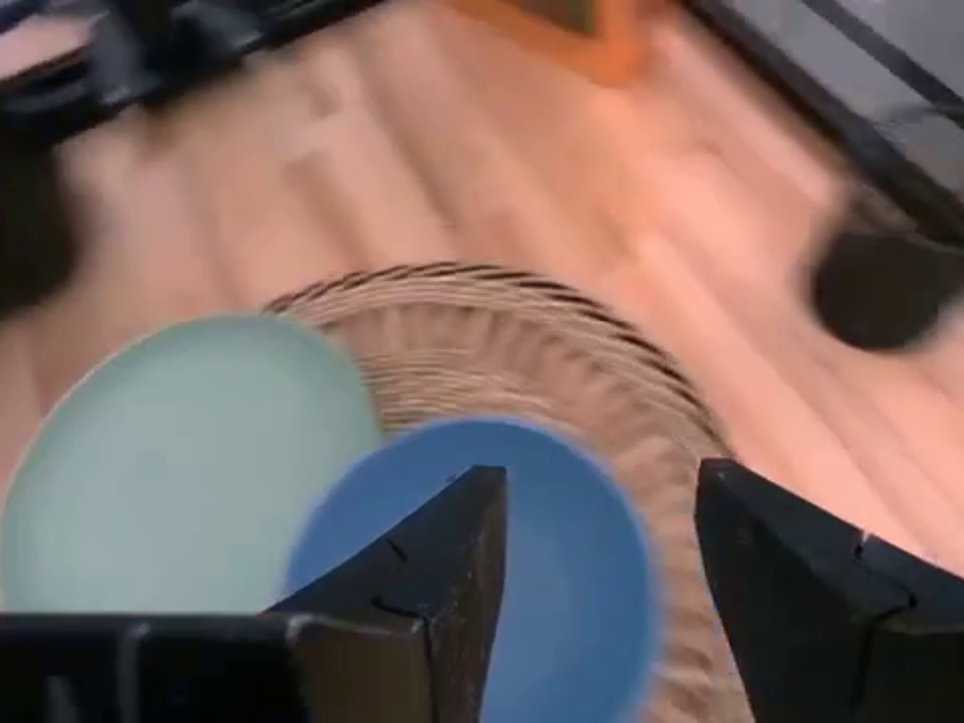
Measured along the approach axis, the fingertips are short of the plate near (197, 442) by 22.9 centimeters.
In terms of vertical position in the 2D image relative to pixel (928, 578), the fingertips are further up.
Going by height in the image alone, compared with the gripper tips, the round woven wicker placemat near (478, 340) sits higher.
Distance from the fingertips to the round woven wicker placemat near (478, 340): 28.4 centimeters.
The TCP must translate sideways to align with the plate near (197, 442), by 20.9 centimeters to the left.
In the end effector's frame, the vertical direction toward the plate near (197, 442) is down.
